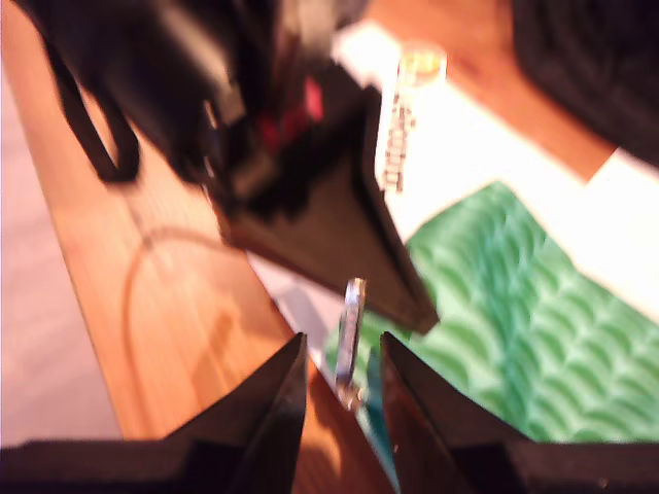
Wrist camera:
- camera proximity the point at <395, 385> vs the point at <566, 418>: The point at <395, 385>
- the point at <453, 353> camera range: 7.6 inches
- the point at <356, 55> distance to camera: 15.4 inches
- the point at <100, 210> distance from lens: 11.5 inches
- the point at <566, 418> to the point at <40, 352> dist: 42.7 inches
- the point at <21, 98> or the point at <40, 352> farther away: The point at <40, 352>
- measured distance the point at <453, 353> to the point at <21, 98>: 14.5 inches
- measured distance the point at <395, 385> to the point at <356, 55>: 13.5 inches
